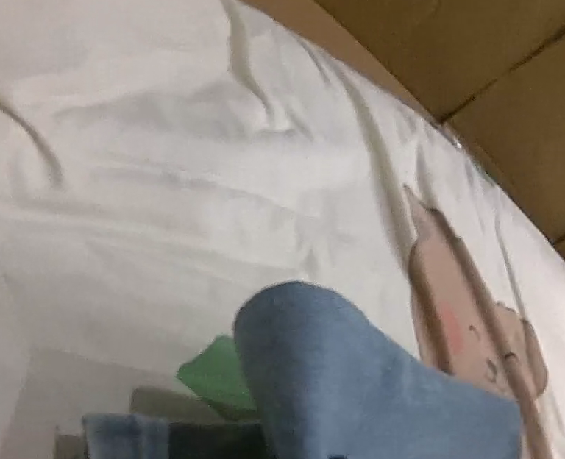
[request] depth of the surface at (436, 251)
Measure in centimeters.
[reply] 36 cm
[request] Which of the two, the surface at (372, 228) or the surface at (214, 104), is further from the camera?
[reply] the surface at (372, 228)
[request] Tell me if the surface at (526, 274) is farther away than the surface at (527, 216).
[reply] no
